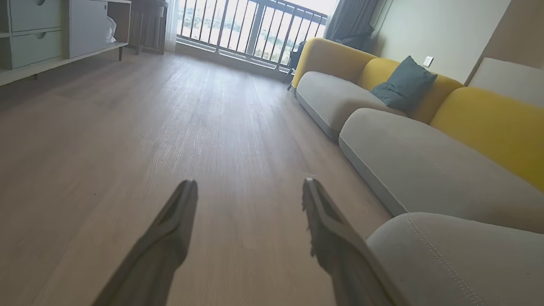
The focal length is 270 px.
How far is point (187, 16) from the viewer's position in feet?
9.797

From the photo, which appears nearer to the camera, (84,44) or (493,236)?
(493,236)

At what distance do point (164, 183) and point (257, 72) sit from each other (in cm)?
252.8

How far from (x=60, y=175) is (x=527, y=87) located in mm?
2170

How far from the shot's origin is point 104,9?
1.549 m

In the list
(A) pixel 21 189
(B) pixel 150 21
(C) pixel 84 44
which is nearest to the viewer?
(A) pixel 21 189

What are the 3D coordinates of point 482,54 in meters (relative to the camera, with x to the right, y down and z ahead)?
(1.392, -0.654, 1.815)

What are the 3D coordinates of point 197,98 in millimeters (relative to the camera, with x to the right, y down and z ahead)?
(-521, -378, 1856)

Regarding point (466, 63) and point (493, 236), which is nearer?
point (493, 236)

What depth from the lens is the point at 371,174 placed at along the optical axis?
139.6 centimetres

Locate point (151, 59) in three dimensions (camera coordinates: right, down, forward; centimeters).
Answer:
(-109.9, -85.7, 241.5)

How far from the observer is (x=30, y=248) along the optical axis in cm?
60.4

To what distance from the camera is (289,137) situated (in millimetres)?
1733

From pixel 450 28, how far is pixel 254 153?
6.067ft

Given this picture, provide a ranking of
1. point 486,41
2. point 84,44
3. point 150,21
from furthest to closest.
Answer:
point 150,21 → point 486,41 → point 84,44

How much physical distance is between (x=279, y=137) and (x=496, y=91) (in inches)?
50.98

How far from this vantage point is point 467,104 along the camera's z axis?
154.7 cm

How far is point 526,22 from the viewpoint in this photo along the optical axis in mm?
1763

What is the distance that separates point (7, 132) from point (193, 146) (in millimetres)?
697

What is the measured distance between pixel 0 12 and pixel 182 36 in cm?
234.0

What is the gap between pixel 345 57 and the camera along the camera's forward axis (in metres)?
2.549

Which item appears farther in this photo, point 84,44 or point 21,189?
point 84,44

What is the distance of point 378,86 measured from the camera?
2054 mm
